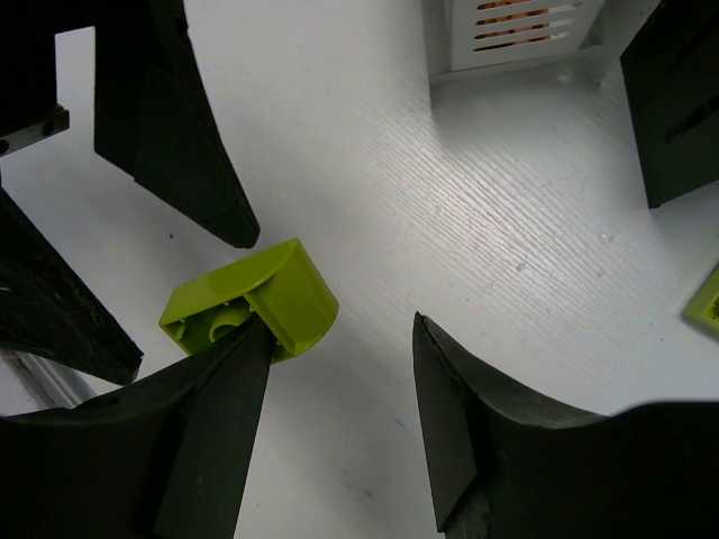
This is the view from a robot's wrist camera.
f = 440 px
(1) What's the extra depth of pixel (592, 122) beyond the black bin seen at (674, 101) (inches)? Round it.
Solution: 2 in
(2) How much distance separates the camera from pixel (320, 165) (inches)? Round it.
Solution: 12 in
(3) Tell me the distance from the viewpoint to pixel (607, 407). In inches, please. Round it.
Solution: 11 in
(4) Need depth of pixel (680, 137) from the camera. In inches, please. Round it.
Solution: 9 in
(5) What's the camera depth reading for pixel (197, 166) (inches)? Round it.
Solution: 7 in
